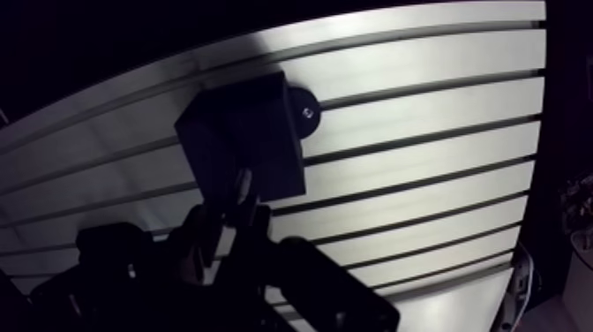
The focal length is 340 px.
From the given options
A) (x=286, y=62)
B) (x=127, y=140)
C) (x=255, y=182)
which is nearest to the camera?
(x=255, y=182)

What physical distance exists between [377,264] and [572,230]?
1.87 metres

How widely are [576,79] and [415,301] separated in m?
1.61

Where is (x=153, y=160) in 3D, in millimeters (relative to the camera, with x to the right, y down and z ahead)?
(-132, -14, 303)

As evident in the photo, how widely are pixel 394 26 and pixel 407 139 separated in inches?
4.22

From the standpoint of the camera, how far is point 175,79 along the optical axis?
0.27m

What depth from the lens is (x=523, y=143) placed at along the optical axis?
303 millimetres

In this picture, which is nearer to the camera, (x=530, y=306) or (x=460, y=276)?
(x=460, y=276)

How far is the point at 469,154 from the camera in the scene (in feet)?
1.01

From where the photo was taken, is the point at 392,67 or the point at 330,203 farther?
the point at 330,203

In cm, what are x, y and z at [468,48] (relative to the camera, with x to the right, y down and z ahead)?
(15.3, -11.1, 25.2)

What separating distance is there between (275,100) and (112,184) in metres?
0.21

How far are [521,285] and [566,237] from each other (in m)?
1.73

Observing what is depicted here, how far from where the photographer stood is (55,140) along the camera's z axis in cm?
28.6

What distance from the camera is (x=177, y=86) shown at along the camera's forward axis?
0.891 feet

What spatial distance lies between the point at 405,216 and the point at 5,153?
1.534 ft

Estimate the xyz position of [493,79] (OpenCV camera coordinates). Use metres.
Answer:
(0.190, -0.091, 0.271)

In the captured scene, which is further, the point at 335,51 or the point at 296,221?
the point at 296,221

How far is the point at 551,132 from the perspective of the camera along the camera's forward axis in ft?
4.37

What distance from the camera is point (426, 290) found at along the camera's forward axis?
1.353ft

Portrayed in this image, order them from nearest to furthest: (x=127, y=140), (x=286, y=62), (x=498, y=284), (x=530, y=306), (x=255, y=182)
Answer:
(x=255, y=182) → (x=286, y=62) → (x=127, y=140) → (x=498, y=284) → (x=530, y=306)

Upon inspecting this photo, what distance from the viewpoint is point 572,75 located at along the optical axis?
1.18 m

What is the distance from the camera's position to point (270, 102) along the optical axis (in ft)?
0.68
